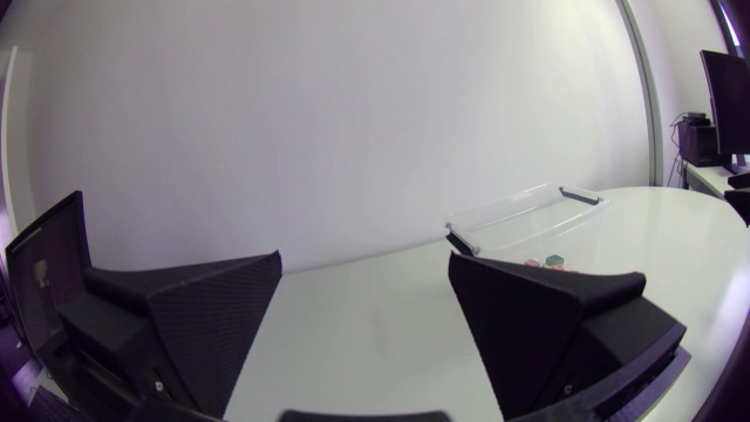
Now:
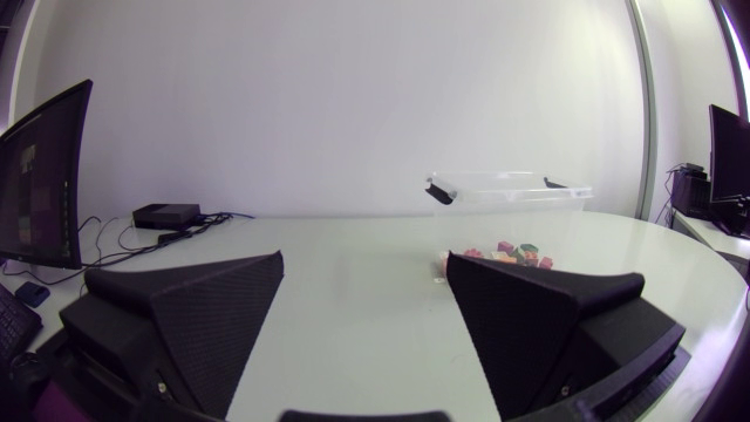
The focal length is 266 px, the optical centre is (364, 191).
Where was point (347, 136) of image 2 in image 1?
[354, 177]
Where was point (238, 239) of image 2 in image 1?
hidden
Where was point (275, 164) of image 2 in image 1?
[289, 219]
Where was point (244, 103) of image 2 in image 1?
[242, 165]
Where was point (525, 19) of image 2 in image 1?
[506, 9]
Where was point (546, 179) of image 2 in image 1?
[561, 189]
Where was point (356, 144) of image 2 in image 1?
[365, 184]
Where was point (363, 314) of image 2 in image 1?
[409, 370]
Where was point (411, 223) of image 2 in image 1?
[435, 250]
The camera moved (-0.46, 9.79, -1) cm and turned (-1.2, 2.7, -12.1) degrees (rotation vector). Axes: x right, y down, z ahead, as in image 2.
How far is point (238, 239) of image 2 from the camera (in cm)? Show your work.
Same point in image 1: hidden, so can't triangulate
Depth by eye ≈ 62.3 cm
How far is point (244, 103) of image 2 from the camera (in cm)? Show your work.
Same point in image 1: (242, 165)
Lens distortion: too large to triangulate
Depth by eye ≈ 73.3 cm
